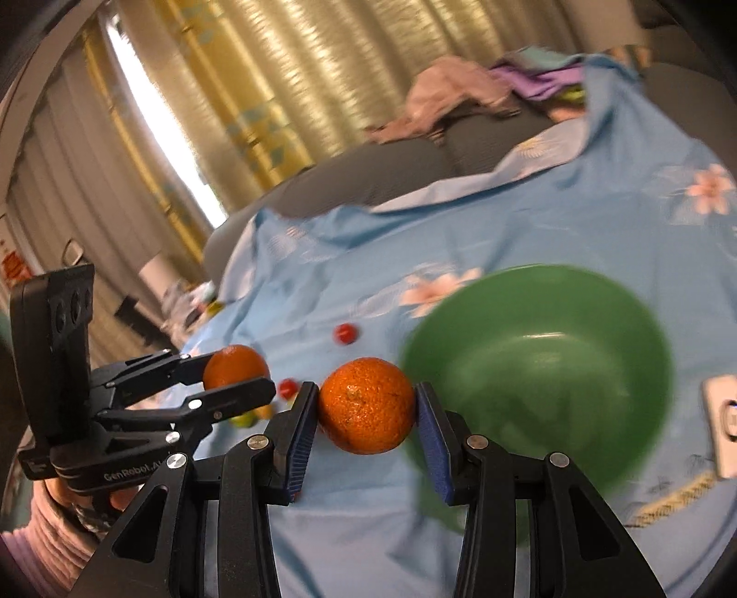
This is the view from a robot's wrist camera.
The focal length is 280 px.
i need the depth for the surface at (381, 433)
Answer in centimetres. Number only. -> 9.8
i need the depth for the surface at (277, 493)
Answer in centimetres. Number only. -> 6.4
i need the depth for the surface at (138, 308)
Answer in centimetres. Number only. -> 112.3
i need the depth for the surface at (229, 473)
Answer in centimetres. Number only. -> 6.1
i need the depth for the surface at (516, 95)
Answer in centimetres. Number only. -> 41.5
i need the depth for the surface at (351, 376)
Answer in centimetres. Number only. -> 10.7
